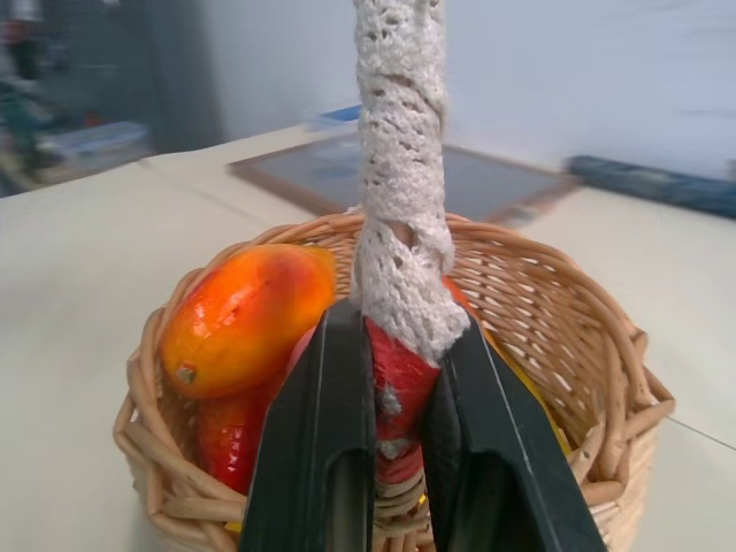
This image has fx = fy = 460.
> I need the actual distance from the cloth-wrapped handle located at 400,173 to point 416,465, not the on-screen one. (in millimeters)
52 mm.
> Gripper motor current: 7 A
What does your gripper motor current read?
My gripper motor current reads 7 A.
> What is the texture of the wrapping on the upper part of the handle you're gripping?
It has an open, lacy knit texture with small holes.
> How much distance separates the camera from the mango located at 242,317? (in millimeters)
176 mm.
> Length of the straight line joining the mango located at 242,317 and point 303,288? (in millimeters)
30 mm.
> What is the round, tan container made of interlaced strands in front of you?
A wicker basket.
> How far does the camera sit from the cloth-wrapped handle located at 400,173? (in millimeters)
72 mm.
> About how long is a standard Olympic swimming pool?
50 metres.
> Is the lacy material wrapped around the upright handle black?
No, it's white.
